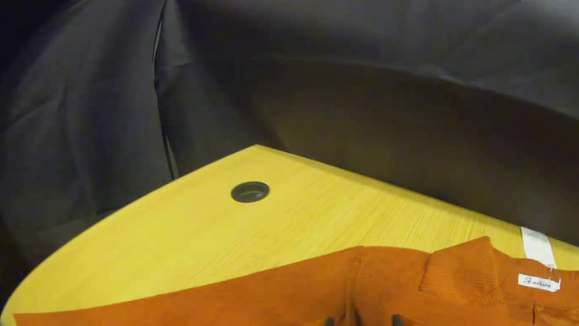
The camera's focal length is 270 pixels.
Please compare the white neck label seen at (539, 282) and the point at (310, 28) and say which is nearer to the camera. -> The white neck label seen at (539, 282) is closer.
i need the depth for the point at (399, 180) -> The point at (399, 180) sits about 35.7 centimetres away.
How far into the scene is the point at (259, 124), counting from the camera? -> About 47.7 centimetres.
